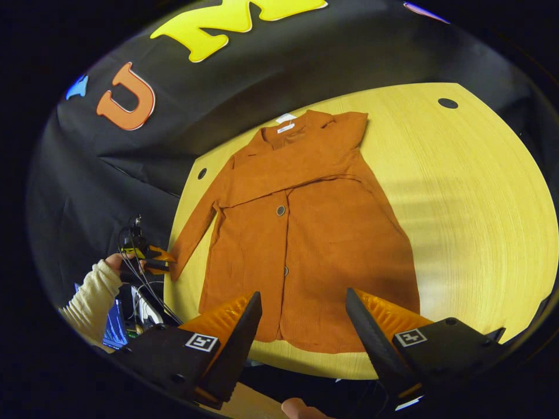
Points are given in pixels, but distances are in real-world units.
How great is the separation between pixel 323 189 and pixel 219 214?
11.24 inches

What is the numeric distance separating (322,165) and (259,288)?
0.298 meters

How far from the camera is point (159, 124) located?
0.491 metres

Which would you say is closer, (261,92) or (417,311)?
(417,311)

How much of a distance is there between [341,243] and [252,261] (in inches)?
7.26

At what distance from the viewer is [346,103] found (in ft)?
1.407

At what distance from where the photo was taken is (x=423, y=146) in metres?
0.259

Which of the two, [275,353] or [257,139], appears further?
[257,139]

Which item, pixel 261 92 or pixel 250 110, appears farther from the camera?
pixel 250 110

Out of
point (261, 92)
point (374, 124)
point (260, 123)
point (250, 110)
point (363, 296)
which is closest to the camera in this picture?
point (363, 296)

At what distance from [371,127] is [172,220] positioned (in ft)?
3.498

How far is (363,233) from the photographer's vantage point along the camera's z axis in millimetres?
265

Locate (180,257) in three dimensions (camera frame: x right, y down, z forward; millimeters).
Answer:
(-347, 182, 562)

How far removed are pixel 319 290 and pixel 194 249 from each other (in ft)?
1.369

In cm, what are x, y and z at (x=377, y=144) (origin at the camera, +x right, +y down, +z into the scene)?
(19.5, -15.3, 32.2)

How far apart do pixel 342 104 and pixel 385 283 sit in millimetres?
517

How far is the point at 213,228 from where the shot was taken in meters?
0.505

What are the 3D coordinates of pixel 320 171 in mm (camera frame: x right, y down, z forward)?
(79, -85, 353)

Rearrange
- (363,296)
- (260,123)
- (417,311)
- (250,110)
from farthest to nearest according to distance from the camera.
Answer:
(260,123), (250,110), (417,311), (363,296)

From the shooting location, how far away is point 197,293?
1.470ft

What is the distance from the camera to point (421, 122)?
0.909ft

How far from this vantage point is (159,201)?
875 mm

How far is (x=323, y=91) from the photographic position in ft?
1.442
